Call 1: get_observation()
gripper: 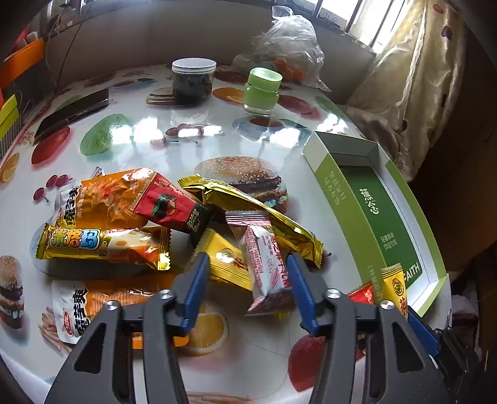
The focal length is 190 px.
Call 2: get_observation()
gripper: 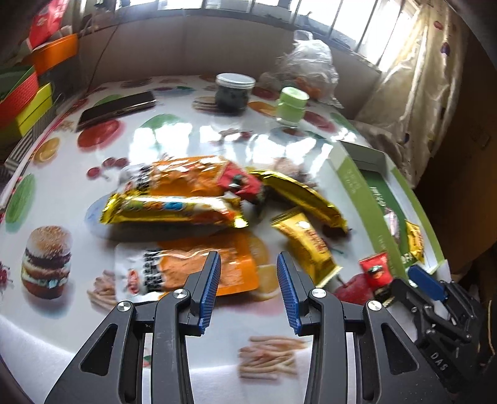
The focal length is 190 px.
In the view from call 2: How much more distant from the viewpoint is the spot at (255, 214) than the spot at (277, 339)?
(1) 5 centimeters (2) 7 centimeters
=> 2
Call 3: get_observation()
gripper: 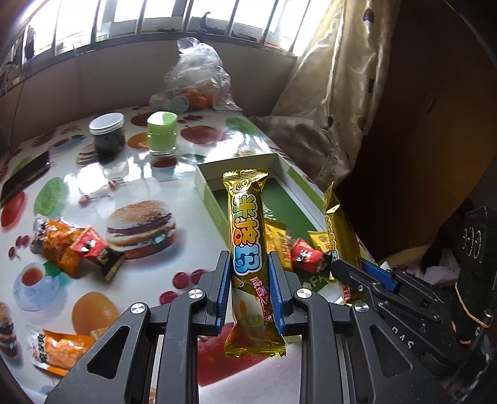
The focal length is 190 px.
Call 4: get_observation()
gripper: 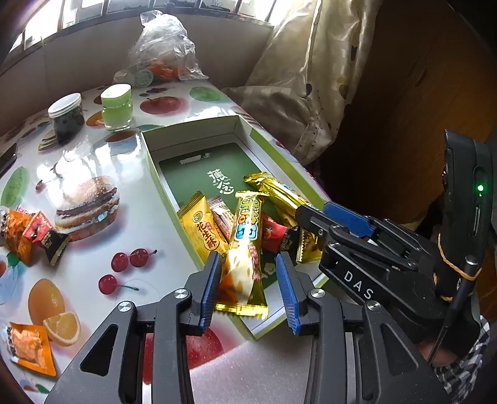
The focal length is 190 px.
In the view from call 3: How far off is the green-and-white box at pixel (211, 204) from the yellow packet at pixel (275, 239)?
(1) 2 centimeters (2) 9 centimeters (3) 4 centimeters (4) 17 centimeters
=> 2
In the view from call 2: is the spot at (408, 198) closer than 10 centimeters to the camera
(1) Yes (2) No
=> 2
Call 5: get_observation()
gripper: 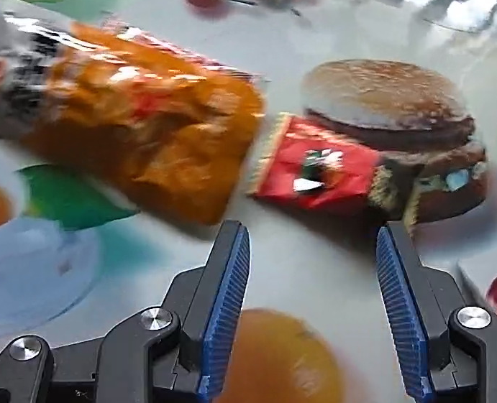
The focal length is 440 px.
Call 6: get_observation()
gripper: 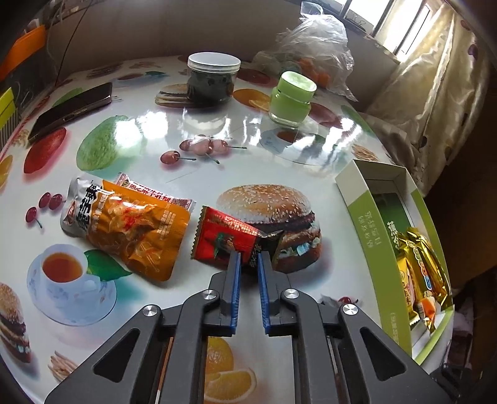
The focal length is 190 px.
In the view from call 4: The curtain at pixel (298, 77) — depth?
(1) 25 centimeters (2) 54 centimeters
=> 2
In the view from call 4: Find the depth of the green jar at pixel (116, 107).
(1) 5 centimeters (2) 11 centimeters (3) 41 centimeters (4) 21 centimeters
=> 4
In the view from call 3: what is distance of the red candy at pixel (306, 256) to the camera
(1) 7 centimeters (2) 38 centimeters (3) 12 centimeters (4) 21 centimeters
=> 4
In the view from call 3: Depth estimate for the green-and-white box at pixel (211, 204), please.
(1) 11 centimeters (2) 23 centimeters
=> 2
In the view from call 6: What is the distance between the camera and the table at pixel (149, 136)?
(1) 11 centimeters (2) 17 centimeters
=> 2
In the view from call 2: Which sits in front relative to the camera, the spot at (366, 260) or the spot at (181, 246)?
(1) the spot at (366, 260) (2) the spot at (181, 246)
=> 2
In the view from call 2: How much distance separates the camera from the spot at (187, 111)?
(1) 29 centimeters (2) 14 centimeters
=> 1
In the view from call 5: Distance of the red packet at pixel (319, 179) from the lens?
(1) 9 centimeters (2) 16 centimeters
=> 2
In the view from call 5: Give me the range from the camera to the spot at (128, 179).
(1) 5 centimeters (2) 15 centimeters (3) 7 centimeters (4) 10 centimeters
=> 2
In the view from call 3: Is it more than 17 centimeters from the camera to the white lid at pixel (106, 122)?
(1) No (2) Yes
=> 2
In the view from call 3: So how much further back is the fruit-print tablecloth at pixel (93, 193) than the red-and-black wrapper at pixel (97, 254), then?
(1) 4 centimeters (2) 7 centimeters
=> 2
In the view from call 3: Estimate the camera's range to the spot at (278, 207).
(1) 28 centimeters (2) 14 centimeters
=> 1
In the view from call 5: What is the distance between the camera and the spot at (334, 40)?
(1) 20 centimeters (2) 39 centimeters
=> 1
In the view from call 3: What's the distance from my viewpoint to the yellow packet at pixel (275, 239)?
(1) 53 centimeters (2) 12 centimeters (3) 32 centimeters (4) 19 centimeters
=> 4
